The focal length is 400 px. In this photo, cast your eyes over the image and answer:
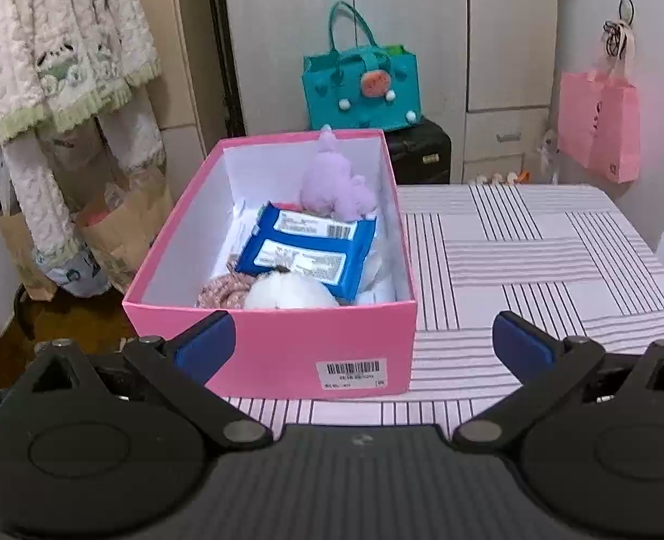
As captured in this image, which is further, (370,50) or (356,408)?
(370,50)

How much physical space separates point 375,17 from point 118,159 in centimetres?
88.0

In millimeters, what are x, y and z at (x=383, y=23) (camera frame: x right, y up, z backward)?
(136, 677, -959)

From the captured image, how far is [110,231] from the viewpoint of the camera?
3.192ft

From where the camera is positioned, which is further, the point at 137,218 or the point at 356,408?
the point at 137,218

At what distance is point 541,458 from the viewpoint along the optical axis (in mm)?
52

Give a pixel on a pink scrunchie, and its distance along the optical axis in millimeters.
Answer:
[221,292], 367 millimeters

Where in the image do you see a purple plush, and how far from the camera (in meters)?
(334, 184), 0.434 meters

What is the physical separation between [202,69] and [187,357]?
127.2 cm

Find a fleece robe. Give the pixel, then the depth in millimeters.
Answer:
(59, 60), 640 millimeters

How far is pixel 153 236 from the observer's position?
3.540ft

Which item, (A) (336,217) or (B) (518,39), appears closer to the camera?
(A) (336,217)

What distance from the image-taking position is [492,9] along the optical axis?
3.106 feet

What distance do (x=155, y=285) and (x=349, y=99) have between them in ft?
2.560

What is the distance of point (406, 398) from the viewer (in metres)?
0.310

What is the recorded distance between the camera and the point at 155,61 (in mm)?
926

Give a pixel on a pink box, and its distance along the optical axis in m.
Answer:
(270, 352), 0.272 m

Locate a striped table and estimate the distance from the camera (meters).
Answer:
[545,260], 0.412 meters

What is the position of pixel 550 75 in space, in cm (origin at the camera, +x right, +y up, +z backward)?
(73.4, 64.0, -109.7)

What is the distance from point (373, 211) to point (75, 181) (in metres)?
1.256

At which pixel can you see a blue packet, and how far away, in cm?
[307,249], 37.9 cm

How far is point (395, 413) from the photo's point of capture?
30.0cm

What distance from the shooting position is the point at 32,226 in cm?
74.8
